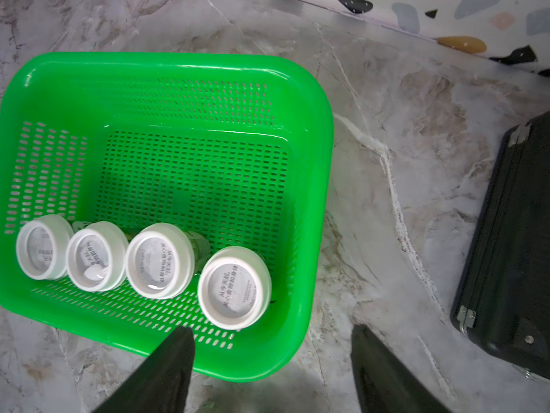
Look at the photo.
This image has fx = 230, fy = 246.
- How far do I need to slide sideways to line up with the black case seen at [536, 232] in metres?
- Estimate: 0.216 metres right.
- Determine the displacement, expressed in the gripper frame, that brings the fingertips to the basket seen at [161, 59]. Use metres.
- Go 0.111 metres left, 0.106 metres up and 0.200 metres forward.
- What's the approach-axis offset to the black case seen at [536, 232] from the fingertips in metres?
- Something like 0.099 metres.
